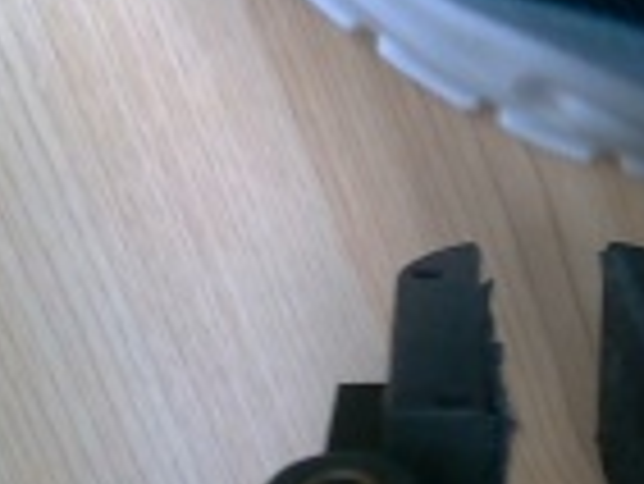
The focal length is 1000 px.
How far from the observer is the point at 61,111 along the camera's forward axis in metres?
0.145

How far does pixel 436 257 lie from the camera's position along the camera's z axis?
0.107 metres

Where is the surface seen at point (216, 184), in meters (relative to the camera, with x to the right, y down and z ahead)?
(-0.014, -0.008, 0.142)

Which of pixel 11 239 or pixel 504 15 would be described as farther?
pixel 11 239

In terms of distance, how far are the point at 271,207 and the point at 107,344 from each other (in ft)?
0.100

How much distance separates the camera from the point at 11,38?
146 millimetres

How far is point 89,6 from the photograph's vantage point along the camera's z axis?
5.67 inches

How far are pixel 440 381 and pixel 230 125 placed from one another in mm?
72

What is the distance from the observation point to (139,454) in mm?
146

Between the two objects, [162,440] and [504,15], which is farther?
[162,440]

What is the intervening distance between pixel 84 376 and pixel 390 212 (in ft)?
0.162

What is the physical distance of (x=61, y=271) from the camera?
146 millimetres

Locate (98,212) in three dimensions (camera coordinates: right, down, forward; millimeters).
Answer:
(-31, -4, 145)

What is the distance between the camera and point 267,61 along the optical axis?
0.461ft

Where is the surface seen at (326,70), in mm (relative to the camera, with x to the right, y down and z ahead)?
(1, -24, 139)

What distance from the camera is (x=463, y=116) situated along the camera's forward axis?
0.137 metres

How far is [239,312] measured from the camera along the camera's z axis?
14.3cm

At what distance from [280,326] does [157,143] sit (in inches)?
1.21

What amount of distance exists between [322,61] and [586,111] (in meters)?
0.038
